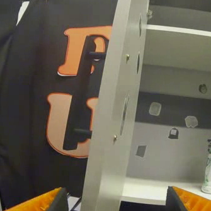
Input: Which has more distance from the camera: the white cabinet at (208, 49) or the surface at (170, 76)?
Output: That would be the surface at (170, 76).
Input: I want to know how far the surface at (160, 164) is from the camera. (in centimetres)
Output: The surface at (160, 164) sits about 66.3 centimetres away.
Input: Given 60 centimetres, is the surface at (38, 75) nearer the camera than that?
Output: No
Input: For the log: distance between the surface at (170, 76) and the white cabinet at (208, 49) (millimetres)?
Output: Looks like 215 millimetres.
